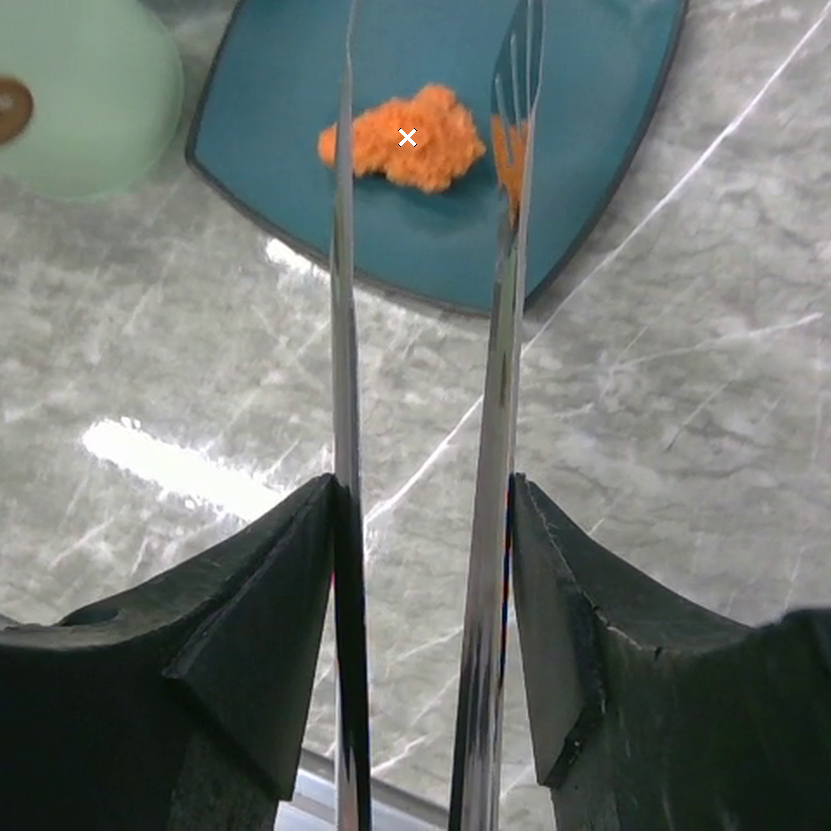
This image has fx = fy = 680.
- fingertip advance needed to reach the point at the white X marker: 181 millimeters
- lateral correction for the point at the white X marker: Left by 12 millimeters
